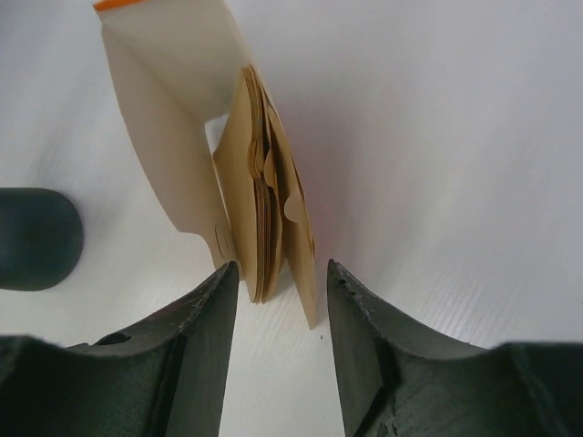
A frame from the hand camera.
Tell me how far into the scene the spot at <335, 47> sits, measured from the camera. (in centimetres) Approx. 27.0 centimetres.
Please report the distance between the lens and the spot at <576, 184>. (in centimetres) Approx. 22.2 centimetres.
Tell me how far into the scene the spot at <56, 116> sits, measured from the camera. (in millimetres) Approx. 331 millimetres.
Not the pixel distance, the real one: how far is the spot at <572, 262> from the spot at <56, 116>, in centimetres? Approx. 42.9 centimetres.
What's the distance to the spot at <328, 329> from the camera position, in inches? Approx. 9.8 inches.
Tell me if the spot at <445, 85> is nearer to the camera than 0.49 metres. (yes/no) Yes.
